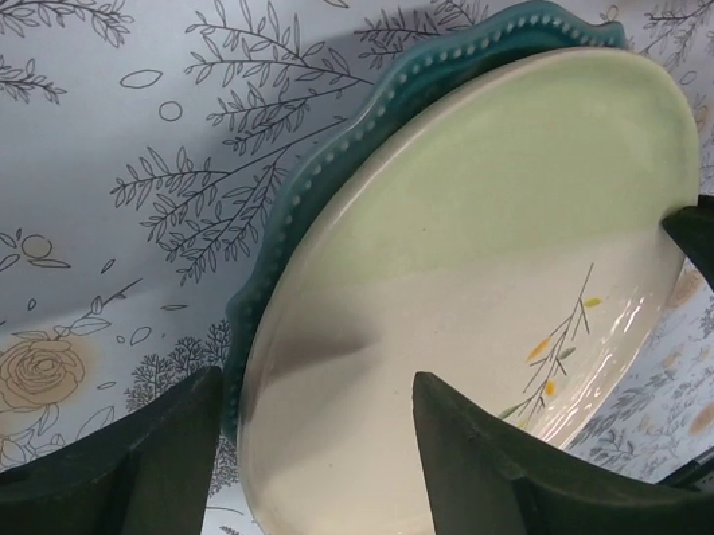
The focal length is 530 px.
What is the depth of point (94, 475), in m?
0.074
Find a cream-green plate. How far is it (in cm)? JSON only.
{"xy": [495, 254], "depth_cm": 17.6}
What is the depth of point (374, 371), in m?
0.174
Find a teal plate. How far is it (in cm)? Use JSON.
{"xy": [434, 66], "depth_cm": 12.8}
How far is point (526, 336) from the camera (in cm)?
21.0
